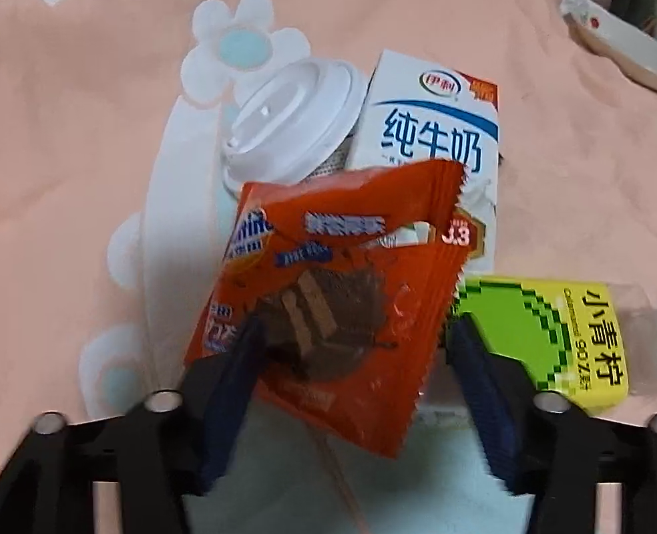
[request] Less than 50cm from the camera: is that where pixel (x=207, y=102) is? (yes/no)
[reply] yes
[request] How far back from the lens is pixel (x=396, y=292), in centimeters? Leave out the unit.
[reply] 10.0
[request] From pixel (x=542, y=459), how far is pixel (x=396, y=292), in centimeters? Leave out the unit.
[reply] 5.3
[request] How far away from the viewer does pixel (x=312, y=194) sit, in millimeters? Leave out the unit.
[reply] 121
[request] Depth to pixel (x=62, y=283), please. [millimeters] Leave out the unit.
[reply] 183
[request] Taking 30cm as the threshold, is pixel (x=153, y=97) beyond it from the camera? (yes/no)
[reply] no
